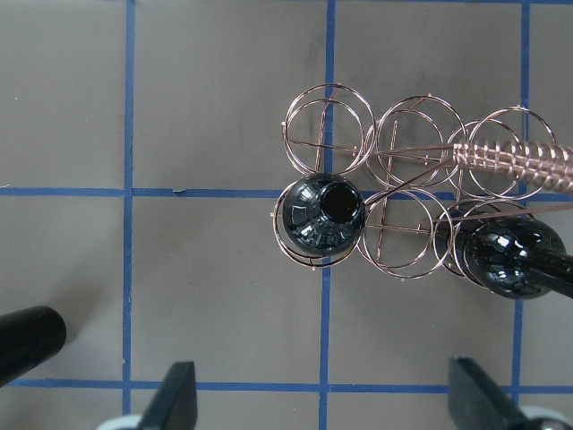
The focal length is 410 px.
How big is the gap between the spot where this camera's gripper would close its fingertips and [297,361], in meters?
0.374

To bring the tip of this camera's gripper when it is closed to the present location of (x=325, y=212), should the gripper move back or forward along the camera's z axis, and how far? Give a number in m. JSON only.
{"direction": "forward", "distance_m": 0.092}

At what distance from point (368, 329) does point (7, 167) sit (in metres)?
0.486

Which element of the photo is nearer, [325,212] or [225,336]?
[325,212]

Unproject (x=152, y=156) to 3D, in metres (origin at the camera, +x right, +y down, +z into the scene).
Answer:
(-0.170, -0.069, 0.504)

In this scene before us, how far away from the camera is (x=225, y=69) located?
1.644 feet

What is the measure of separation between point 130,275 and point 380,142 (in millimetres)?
347

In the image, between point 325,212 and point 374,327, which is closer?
point 325,212

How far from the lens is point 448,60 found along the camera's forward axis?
50.1 cm

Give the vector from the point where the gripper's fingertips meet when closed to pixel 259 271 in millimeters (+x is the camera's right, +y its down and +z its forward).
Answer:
(-51, 13, 349)

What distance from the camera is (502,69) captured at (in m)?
0.501

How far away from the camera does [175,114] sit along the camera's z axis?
50.3cm

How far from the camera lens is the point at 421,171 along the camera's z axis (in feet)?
1.661

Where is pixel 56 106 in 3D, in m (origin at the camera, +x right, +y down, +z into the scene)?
(-0.286, -0.130, 0.502)

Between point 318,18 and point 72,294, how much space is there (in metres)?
0.451

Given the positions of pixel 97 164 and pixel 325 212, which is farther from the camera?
pixel 97 164

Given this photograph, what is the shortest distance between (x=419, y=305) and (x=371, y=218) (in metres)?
0.123

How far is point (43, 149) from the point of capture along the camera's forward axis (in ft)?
1.654

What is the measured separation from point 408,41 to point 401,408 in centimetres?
45.1

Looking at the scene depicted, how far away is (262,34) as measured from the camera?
0.500 metres

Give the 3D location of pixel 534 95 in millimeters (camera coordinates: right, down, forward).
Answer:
(296, -143, 502)

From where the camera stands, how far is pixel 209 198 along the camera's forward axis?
0.506 meters

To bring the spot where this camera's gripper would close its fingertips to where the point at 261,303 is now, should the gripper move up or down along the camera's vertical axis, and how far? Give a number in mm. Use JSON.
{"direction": "down", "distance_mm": 52}

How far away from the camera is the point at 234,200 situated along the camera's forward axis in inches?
19.93

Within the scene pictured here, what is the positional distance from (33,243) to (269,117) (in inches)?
12.92
